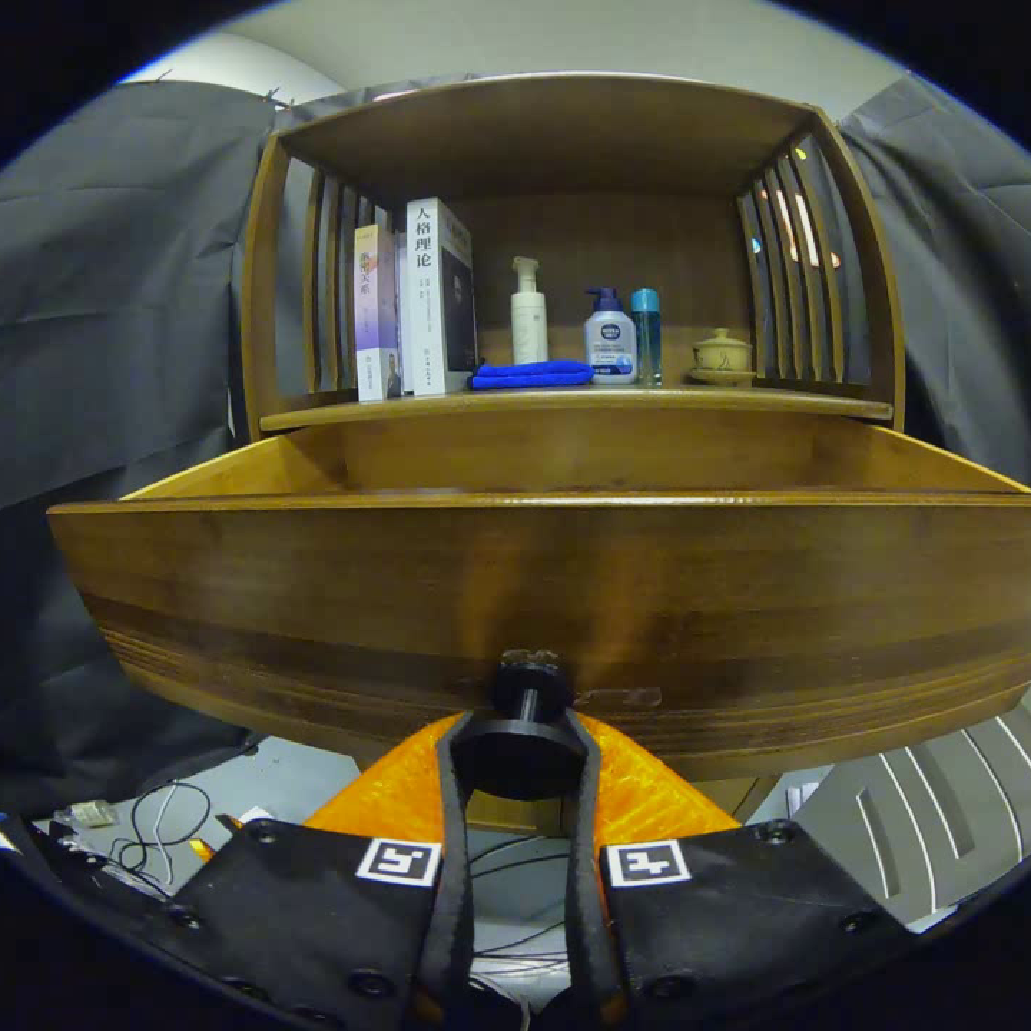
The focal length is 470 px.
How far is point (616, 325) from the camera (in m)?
0.484
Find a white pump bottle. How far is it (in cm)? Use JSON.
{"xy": [529, 312], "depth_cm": 49.9}
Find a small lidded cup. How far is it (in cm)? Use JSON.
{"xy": [722, 355], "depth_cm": 48.4}
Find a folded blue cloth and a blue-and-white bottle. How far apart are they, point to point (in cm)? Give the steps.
Folded blue cloth: pixel (531, 375), depth ≈ 47.0 cm
Blue-and-white bottle: pixel (610, 338), depth ≈ 49.0 cm
Offset in the image plane ≈ 11.2 cm
Depth offset = 49.0 - 47.0 = 2.0 cm
Total distance = sqrt(offset in the image plane^2 + depth offset^2) = sqrt(11.2^2 + 2.0^2) = 11.4 cm
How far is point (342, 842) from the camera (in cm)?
6.1
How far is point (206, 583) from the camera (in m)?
0.146
